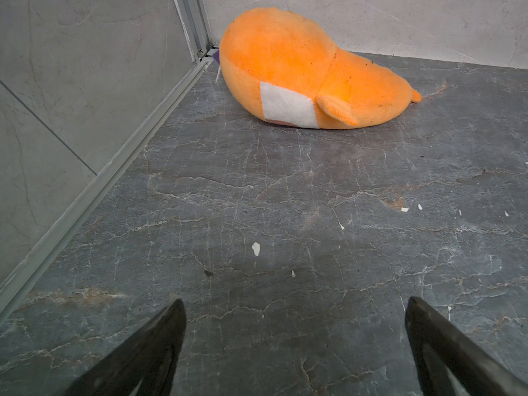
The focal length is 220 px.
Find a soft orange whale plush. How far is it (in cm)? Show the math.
Position in the image: (302, 83)
Opposite edges: (225, 31), (373, 125)
Size in pixels = sqrt((373 - 225)^2 + (125 - 31)^2) = 175 px
Physical size ≈ 16.3 cm
Depth = focal length * physical size / size in pixels = 220 * 16.3 / 175 = 20.5 cm
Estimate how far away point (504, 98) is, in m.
0.288
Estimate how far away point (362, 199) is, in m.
0.199
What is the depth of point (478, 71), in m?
0.326
